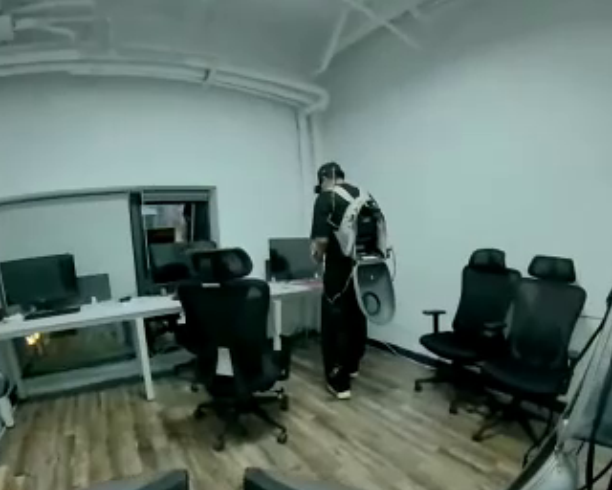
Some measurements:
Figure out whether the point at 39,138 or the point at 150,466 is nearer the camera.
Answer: point at 150,466
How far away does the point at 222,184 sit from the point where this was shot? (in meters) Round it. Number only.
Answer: 3.0
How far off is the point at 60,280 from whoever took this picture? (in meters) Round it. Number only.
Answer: 1.7
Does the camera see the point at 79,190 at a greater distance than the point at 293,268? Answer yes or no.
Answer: No.
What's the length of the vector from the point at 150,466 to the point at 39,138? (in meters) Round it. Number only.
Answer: 2.7
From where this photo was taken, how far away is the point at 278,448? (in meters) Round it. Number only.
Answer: 1.4
